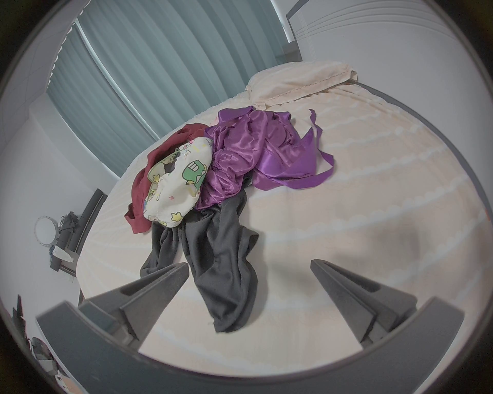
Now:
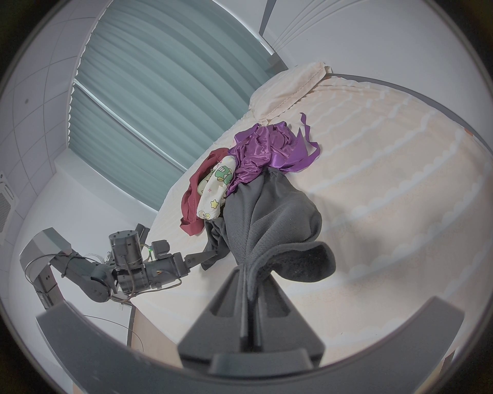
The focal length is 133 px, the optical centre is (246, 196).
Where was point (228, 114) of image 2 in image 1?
[221, 90]
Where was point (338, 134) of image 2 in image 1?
[359, 154]
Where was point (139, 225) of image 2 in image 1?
[97, 191]
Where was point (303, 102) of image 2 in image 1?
[314, 99]
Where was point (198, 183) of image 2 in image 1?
[154, 164]
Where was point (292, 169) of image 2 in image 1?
[291, 184]
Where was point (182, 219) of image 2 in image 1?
[130, 205]
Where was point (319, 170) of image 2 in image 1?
[329, 199]
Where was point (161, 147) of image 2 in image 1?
[137, 108]
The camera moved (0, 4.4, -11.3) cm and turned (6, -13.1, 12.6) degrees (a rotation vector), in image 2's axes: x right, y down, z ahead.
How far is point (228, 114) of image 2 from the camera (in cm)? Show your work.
In image 1: (221, 90)
Lens distortion: too large to triangulate
Depth by eye ≈ 136.8 cm
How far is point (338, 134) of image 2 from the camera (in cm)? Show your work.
In image 1: (359, 154)
Lens distortion: too large to triangulate
Depth by eye ≈ 25.7 cm
